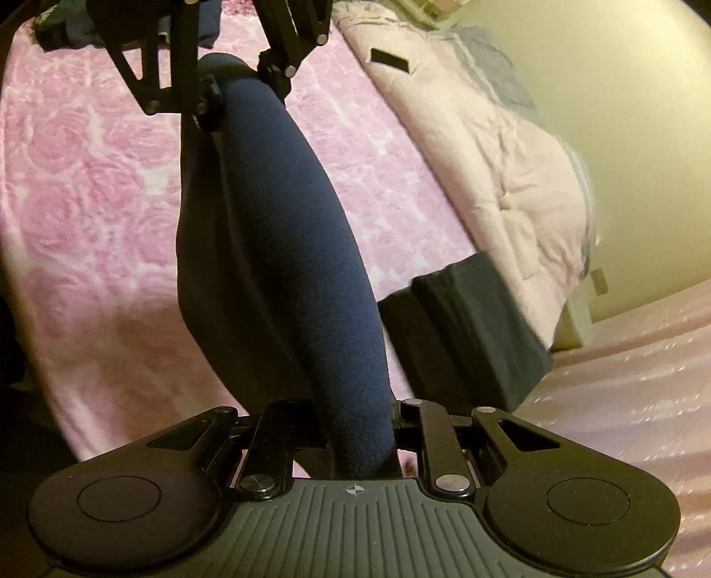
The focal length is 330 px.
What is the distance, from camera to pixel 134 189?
0.425 m

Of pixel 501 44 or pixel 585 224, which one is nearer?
pixel 585 224

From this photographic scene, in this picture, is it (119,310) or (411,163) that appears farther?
(411,163)

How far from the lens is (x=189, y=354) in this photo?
0.417 meters

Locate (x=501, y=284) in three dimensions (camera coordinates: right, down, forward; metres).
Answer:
(0.343, -0.027, 0.663)

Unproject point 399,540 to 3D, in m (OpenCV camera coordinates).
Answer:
(0.008, 0.038, 0.040)

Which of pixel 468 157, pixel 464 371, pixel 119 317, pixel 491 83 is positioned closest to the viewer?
pixel 119 317

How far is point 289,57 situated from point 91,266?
392 millimetres

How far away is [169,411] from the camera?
1.218 feet

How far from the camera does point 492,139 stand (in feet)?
3.274

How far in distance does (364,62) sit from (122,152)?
2.990 ft

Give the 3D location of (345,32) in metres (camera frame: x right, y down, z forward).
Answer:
(-0.001, -1.004, 0.947)

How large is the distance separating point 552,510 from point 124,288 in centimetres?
49.0

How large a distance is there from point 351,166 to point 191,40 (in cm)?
67.2

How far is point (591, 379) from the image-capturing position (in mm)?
1099

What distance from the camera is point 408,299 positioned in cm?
57.7

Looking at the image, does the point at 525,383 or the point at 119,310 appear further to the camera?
the point at 525,383

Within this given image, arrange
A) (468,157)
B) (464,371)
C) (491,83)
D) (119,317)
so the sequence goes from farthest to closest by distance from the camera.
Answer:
(491,83) → (468,157) → (464,371) → (119,317)

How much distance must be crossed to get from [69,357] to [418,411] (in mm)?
439

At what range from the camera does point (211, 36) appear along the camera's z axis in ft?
1.918

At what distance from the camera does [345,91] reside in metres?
0.871

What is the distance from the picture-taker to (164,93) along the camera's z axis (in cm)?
13.4

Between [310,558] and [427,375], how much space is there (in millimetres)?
551
